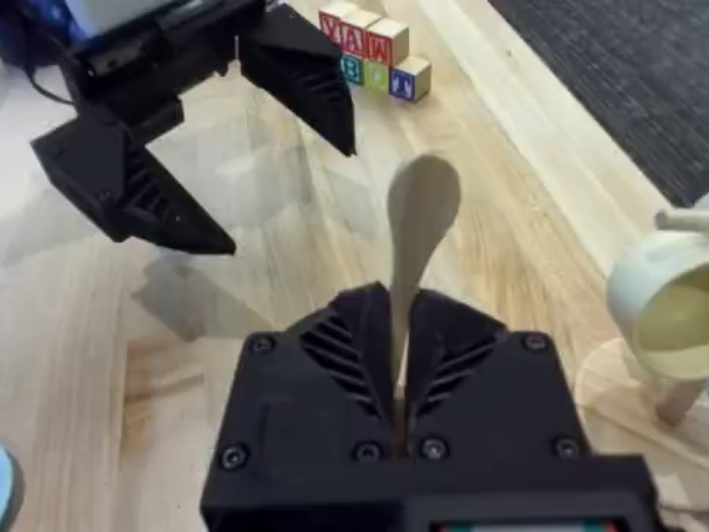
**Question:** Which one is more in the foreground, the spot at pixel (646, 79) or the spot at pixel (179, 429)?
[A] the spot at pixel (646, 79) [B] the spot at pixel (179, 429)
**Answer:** B

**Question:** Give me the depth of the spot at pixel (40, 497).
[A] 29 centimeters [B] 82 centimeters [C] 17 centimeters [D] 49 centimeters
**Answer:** A

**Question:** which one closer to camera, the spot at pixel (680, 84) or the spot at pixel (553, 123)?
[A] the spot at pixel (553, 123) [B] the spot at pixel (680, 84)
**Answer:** A

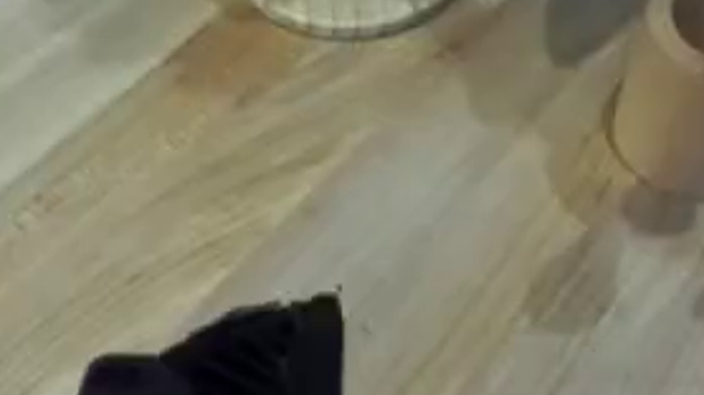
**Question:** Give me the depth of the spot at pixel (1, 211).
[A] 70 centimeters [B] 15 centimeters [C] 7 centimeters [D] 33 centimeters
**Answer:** D

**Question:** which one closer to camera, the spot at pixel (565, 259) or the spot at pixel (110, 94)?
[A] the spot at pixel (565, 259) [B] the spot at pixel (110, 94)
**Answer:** A

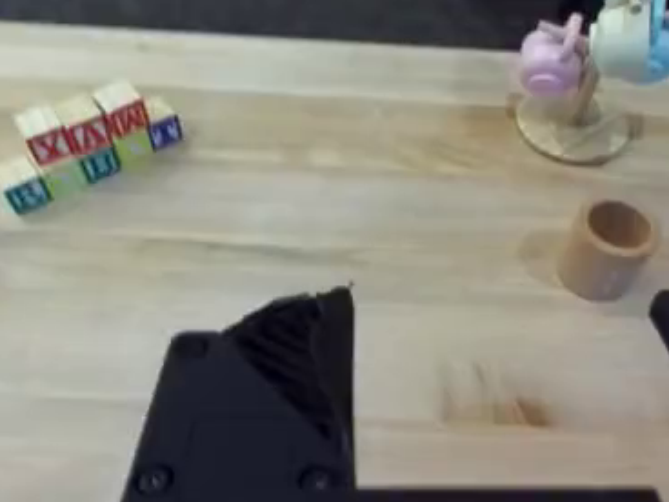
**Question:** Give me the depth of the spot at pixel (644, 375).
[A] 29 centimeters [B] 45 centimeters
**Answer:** B

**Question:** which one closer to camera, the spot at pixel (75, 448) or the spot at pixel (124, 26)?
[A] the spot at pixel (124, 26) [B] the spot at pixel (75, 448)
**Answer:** B

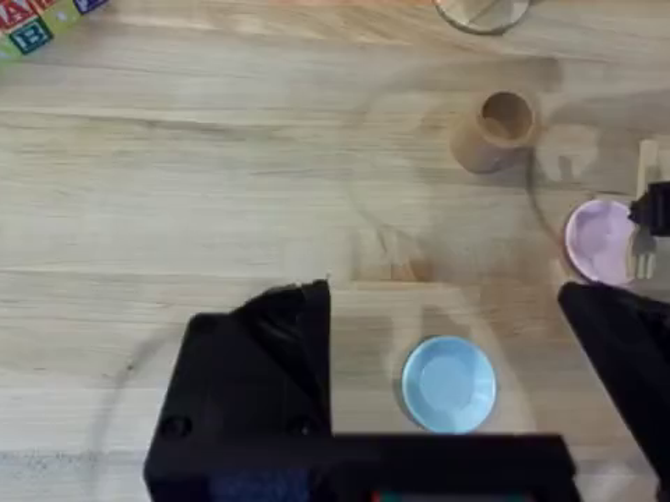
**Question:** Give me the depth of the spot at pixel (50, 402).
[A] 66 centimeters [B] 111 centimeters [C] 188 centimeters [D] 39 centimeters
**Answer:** D

